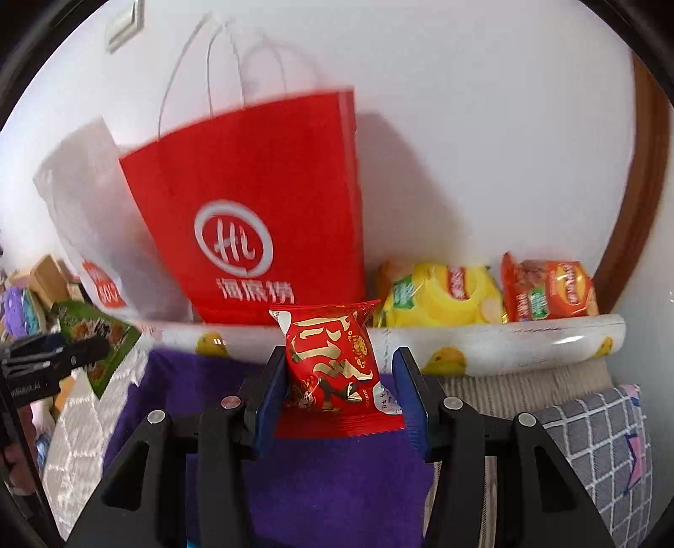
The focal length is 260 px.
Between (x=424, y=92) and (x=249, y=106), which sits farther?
(x=424, y=92)

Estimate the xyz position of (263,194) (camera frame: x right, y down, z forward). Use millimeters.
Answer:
(-61, -72, 188)

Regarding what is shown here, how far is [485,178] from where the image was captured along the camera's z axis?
0.270 meters

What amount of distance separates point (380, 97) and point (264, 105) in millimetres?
151

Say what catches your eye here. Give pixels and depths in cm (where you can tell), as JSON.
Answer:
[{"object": "orange chip bag", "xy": [547, 290], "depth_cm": 28.1}, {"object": "long wrapped roll", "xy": [505, 342], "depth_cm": 22.4}, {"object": "red paper bag", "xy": [261, 210], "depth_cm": 19.9}, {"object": "yellow chip bag", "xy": [438, 299], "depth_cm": 29.4}, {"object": "grey checked cushion", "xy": [602, 455]}]

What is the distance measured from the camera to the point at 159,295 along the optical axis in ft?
0.975

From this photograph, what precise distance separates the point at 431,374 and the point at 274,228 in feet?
0.646

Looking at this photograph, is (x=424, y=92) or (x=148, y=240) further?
(x=148, y=240)

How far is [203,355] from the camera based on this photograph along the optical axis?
0.877ft

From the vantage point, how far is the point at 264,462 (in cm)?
21.0

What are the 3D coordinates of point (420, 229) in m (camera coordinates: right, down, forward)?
(0.105, -0.078, 0.332)

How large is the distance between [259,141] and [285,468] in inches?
11.22

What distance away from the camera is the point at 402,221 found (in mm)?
328

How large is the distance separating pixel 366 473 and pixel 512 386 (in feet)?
0.640

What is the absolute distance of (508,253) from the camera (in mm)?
333

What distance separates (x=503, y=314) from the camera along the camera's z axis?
0.289 m

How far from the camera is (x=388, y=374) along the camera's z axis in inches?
9.56

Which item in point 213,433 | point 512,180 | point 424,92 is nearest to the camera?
point 213,433
